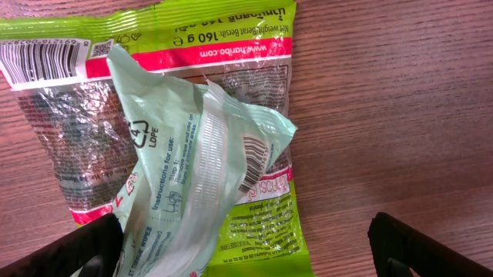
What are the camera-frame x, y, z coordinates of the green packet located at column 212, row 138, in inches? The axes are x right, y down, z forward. (-0.5, 0.0, 3.9)
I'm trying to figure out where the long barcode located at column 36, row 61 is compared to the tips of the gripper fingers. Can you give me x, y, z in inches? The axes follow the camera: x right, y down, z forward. (-3.6, -2.7, 0.6)
